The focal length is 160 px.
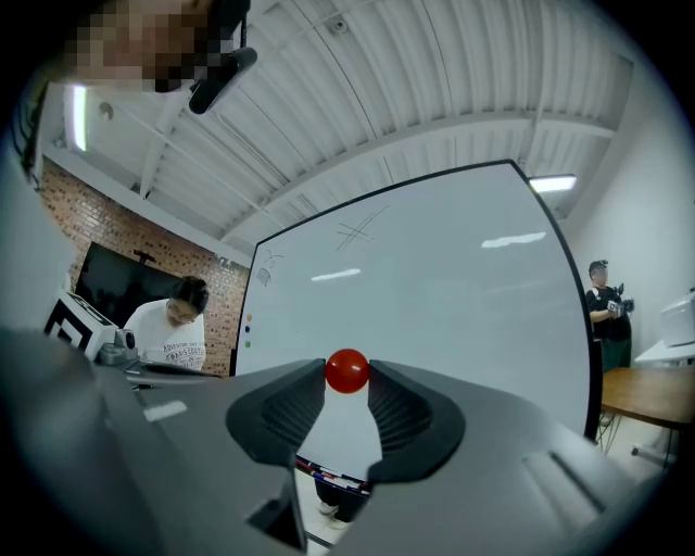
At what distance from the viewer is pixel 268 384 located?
6.2 centimetres

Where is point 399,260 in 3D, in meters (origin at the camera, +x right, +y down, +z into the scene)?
(0.137, -0.045, 0.428)

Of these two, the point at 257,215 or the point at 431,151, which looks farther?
the point at 257,215

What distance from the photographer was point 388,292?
0.41 meters

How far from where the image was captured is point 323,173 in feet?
4.85

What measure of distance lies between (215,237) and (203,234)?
0.668ft

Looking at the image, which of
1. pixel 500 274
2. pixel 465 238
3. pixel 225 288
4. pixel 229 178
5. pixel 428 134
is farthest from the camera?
pixel 225 288

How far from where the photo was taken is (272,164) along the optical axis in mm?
1494

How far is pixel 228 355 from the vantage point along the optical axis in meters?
2.13

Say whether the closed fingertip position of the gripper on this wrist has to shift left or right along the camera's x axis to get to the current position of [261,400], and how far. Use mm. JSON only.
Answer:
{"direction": "left", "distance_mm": 26}

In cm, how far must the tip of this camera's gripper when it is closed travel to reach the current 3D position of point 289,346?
47.1

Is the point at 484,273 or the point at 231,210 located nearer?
the point at 484,273

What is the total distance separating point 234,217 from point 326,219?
2.25 m

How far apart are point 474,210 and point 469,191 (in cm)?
7.3

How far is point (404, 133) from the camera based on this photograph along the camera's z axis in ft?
3.88

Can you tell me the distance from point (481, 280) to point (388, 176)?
1861 mm

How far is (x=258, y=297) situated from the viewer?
26.44 inches

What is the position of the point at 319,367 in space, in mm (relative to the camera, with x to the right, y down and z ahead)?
(-18, 58, 97)

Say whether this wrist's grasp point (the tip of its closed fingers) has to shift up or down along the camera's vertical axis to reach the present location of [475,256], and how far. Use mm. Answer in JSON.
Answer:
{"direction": "up", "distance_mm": 101}

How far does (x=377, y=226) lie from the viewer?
500 millimetres

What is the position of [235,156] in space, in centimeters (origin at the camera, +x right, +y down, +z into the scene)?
(-121.3, -128.8, 132.0)

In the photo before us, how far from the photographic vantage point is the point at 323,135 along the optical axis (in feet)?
4.17

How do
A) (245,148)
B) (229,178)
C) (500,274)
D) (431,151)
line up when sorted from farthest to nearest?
(229,178), (431,151), (245,148), (500,274)

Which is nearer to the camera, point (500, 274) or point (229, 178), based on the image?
point (500, 274)

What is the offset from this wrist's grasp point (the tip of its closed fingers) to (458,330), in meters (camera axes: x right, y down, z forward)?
(0.244, 0.062, 0.197)

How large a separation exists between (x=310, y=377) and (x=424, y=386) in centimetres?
6.2

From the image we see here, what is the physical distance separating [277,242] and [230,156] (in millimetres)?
1558
